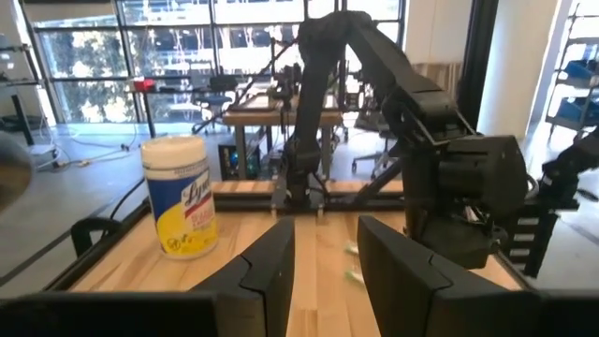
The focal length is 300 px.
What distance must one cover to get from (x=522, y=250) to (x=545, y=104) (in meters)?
4.611

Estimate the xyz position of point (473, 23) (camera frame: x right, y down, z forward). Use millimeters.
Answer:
(329, -283, 575)

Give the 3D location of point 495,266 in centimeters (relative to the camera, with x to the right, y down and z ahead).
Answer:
(33.3, 16.3, 51.5)

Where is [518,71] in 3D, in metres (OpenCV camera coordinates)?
(2.852, -1.313, 3.944)

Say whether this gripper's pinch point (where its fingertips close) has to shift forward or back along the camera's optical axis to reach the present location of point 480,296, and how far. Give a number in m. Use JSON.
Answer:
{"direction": "back", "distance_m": 0.063}

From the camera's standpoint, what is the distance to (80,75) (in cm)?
469.8

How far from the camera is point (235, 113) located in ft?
6.565

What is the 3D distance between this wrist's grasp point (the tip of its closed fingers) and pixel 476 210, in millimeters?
273

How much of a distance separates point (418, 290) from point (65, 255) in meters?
2.604

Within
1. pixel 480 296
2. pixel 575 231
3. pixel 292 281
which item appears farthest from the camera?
pixel 575 231

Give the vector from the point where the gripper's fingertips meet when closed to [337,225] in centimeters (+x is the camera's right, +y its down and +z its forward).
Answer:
(6.8, 9.7, 54.8)

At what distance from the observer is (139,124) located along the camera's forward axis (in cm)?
485.4

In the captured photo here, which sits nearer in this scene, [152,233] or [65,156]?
[152,233]

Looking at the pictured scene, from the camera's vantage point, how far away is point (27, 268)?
6.246 feet

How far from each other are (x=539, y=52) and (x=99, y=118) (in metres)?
6.455

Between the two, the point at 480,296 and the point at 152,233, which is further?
the point at 152,233

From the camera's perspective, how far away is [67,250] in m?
2.071

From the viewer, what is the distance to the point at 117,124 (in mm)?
4889

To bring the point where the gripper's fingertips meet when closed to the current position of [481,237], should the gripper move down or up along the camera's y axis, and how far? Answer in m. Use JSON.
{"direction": "down", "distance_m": 0.051}

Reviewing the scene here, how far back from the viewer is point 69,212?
257.8cm

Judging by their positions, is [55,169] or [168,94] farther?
[168,94]

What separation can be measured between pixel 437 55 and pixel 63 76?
583.5cm

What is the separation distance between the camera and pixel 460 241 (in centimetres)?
32.3

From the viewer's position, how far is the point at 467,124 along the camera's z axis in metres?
0.361

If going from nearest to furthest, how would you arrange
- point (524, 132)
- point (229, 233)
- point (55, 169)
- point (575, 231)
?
point (229, 233)
point (575, 231)
point (55, 169)
point (524, 132)

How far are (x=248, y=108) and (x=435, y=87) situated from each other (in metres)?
1.921

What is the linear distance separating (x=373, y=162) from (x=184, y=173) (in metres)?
3.107
